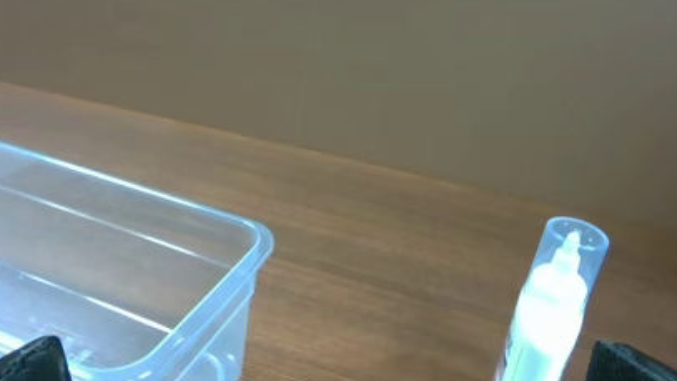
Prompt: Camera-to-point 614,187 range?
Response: About 58cm.

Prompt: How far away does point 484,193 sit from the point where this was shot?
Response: About 61cm.

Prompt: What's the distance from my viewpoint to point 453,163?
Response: About 62cm.

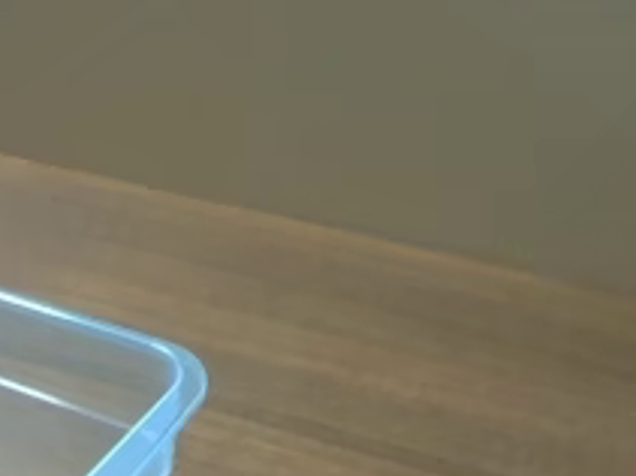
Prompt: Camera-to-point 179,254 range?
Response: About 59cm.

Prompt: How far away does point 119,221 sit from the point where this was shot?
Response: About 62cm.

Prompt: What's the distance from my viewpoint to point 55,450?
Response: About 34cm.

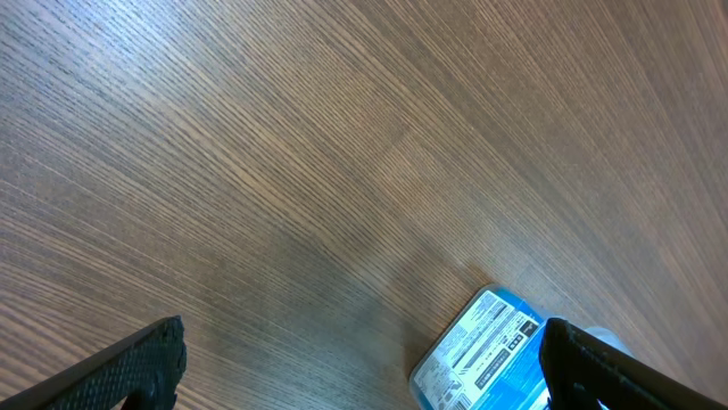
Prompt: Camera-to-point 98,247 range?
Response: About 20cm.

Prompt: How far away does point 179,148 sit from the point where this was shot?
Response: About 20cm.

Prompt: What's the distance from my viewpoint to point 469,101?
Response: About 26cm.

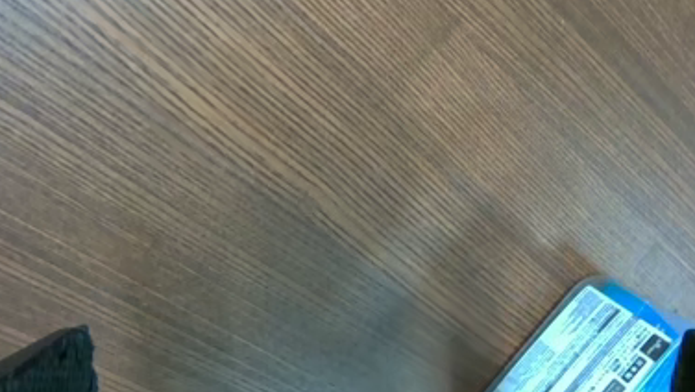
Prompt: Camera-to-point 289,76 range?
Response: About 23cm.

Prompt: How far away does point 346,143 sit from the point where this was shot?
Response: About 24cm.

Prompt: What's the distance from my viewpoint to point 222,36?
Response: About 21cm.

